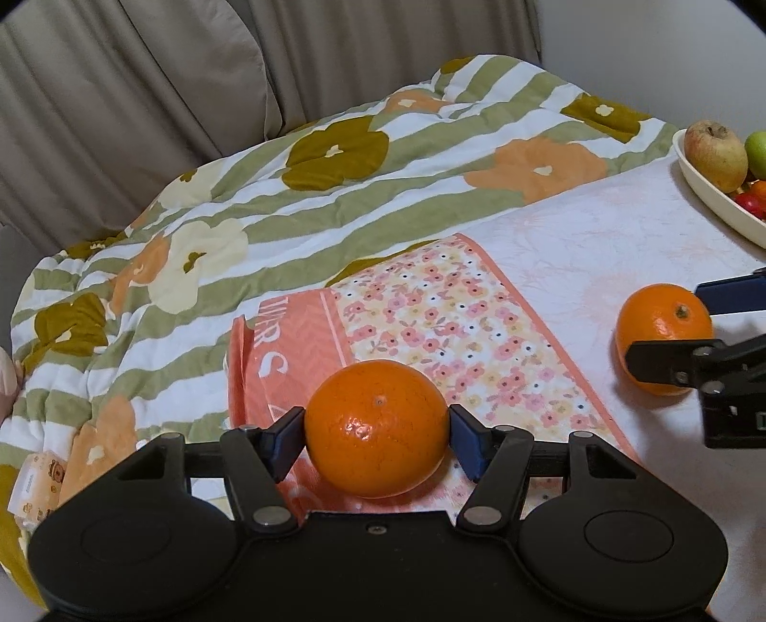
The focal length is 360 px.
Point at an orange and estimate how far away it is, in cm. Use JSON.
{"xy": [376, 422], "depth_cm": 12.4}
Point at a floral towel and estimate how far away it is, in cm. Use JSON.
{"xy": [437, 309], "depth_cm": 21.9}
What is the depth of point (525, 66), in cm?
77.4
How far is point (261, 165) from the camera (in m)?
0.86
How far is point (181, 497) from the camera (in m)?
0.06
